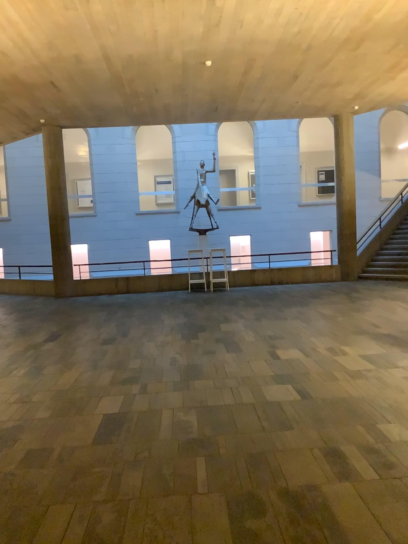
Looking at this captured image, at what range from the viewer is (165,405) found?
4.07m

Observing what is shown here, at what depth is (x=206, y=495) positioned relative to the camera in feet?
8.77

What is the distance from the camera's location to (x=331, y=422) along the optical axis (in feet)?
11.7

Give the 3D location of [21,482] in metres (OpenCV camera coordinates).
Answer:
(-1.16, 1.38, 2.88)

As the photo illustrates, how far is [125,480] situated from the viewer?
287 cm

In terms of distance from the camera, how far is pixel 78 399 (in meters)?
4.31

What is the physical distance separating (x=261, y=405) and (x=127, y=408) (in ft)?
3.92

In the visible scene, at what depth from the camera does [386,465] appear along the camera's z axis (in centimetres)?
291

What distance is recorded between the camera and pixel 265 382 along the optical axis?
4.57 meters

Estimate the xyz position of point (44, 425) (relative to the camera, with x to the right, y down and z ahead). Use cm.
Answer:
(-132, 133, 377)

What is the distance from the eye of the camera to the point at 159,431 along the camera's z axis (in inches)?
140

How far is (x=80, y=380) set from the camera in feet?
16.0

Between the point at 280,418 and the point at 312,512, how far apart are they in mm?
1231

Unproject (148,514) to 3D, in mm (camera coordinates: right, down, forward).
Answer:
(-303, 1385, 2520)
